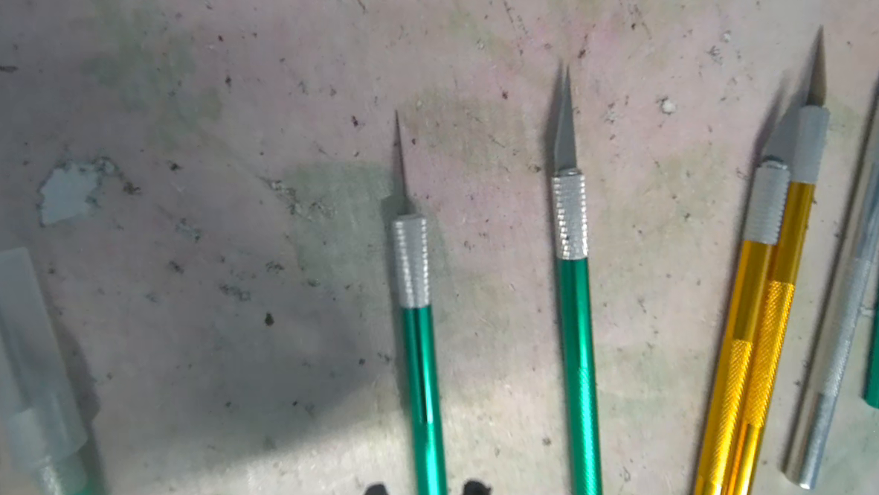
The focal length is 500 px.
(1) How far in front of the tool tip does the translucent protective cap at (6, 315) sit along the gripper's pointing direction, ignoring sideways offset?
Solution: 1.6 centimeters or so.
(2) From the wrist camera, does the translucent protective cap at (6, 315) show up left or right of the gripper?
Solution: Left, no doubt.
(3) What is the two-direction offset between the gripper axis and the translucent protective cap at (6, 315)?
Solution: It's 8.2 centimeters to the left and 2.6 centimeters up in the gripper's frame.
